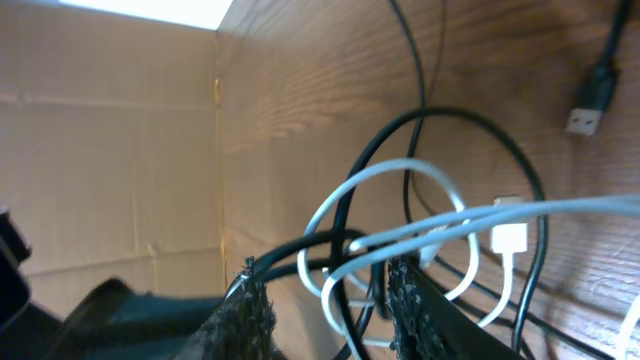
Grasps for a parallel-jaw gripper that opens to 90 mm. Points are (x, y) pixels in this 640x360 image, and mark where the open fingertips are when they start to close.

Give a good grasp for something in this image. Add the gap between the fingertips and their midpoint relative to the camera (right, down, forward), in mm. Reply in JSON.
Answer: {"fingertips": [[369, 130], [394, 146]], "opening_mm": 39, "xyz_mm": [61, -38, 309]}

